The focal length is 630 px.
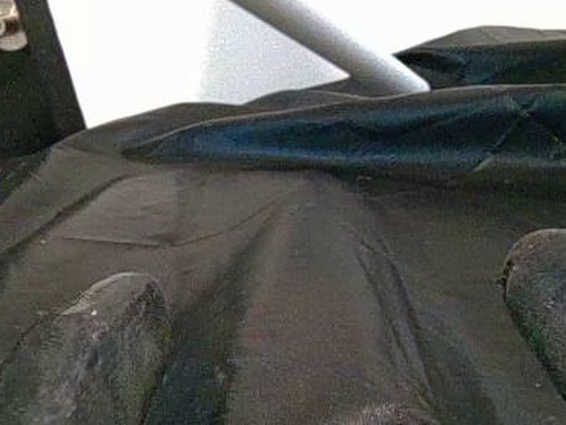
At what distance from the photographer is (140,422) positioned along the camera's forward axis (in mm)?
94

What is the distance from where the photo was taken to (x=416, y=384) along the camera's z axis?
0.126 meters

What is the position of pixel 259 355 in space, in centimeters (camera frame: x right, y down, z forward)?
(-0.5, 3.1, 13.5)

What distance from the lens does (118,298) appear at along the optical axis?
8.6 cm

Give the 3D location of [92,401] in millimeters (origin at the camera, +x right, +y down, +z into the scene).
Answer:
(-22, 22, 72)

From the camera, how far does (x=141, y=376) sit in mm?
91

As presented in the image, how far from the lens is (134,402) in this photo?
0.088 m

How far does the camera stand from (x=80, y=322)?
7.6cm

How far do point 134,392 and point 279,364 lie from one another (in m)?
0.049

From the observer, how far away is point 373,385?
4.84 inches

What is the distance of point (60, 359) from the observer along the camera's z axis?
0.231 feet

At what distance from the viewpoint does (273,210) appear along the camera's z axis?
0.209 m

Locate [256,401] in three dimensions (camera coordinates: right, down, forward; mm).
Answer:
(-5, 36, 119)
